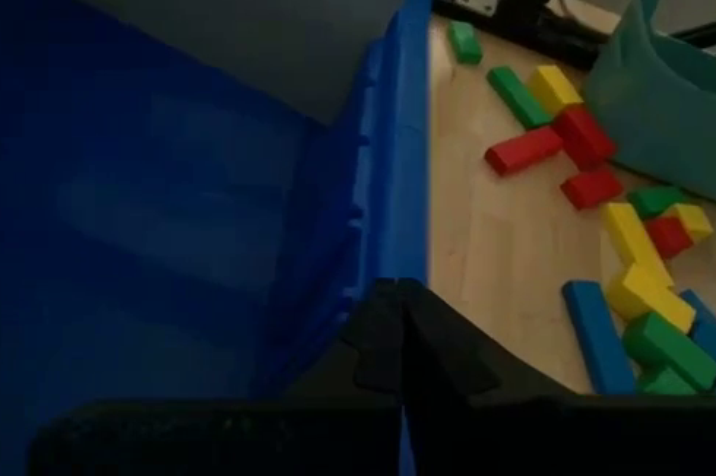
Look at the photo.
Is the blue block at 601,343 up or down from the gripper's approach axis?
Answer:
down
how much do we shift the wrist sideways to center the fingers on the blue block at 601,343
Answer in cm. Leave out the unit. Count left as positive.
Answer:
-16.4
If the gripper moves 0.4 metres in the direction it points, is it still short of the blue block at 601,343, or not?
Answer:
No.
